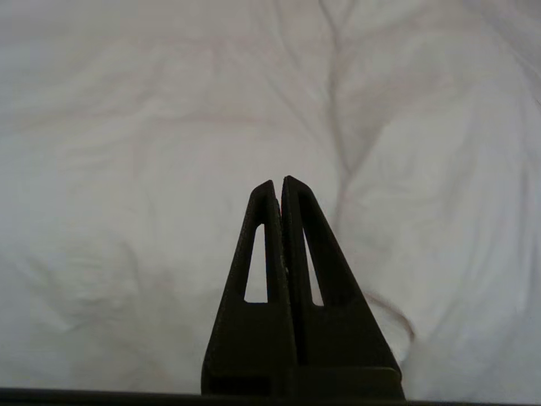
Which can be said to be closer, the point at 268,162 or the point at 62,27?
the point at 268,162

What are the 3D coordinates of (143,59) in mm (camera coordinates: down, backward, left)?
(-251, -633, 223)

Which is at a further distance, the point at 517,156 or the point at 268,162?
the point at 517,156

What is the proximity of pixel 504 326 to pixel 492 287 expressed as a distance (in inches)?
3.01

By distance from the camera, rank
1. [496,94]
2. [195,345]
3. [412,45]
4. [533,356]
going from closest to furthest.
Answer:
1. [195,345]
2. [533,356]
3. [496,94]
4. [412,45]

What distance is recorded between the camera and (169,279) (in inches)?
17.94

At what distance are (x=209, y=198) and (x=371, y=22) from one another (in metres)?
0.64

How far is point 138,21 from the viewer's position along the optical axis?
0.71 meters

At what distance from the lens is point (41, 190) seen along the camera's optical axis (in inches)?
16.86

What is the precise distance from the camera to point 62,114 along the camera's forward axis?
506 mm

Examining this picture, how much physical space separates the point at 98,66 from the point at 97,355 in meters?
0.45

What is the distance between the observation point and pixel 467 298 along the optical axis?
48.9 centimetres

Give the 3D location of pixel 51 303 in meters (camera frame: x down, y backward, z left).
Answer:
(0.119, -0.417, 0.260)

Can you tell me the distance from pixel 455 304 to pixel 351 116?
12.72 inches

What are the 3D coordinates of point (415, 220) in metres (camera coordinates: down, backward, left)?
(0.021, -0.465, -0.178)

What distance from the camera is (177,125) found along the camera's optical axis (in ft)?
1.76

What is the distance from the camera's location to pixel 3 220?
0.40 metres

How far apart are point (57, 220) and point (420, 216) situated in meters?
0.44

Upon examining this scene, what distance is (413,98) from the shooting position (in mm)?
580

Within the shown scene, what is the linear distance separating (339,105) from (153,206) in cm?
36.5

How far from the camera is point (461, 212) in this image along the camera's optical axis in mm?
503

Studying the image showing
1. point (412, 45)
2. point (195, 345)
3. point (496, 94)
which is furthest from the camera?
point (412, 45)

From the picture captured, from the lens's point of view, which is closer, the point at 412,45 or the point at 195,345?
the point at 195,345
